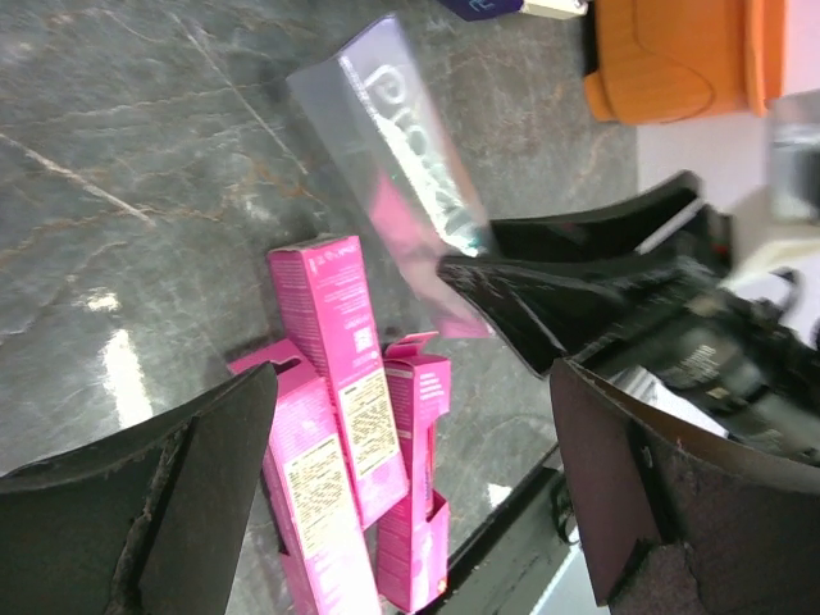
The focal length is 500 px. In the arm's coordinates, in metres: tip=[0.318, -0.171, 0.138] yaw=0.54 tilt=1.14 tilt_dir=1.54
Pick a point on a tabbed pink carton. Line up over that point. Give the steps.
Tabbed pink carton: pixel (320, 281)
Where the gripper would land: (201, 347)
Error right in the image ~ 0.044 m
Error up in the image ~ 0.031 m
Image right, in the arm's axes = (cos(yaw), sin(yaw)) = (cos(0.54), sin(0.54)) = (0.858, 0.514)
Image up, in the arm's axes = (-sin(yaw), cos(yaw)) = (-0.514, 0.858)
Move = error right * image right + error up * image up = 0.044 * (0.858, 0.514) + 0.031 * (-0.514, 0.858) = (0.022, 0.049) m
New position = tip + move = (0.318, -0.171) + (0.022, 0.049) = (0.340, -0.122) m
Distance to move = sqrt(0.022**2 + 0.049**2) = 0.054 m
Already lined up (within 0.02 m)? 0.054 >= 0.02, so no
